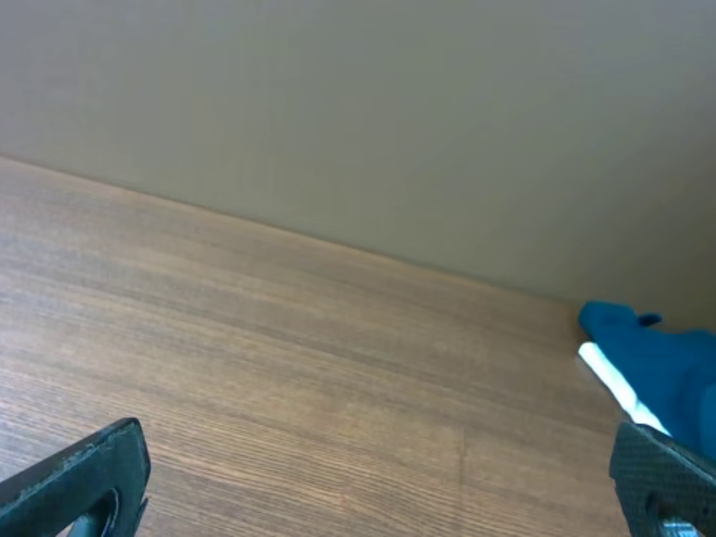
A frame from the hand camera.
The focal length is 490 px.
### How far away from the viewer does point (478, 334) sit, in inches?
20.1

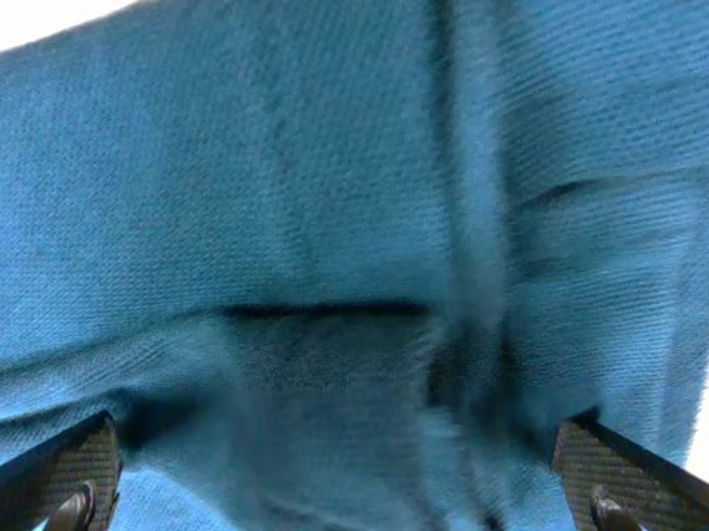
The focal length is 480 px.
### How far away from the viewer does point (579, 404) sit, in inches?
3.6

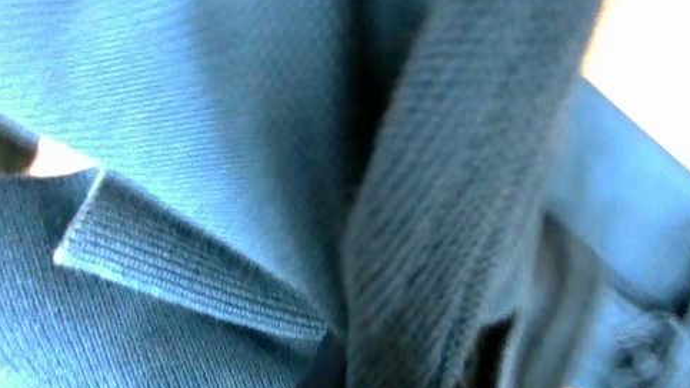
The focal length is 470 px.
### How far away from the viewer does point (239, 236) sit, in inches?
4.2

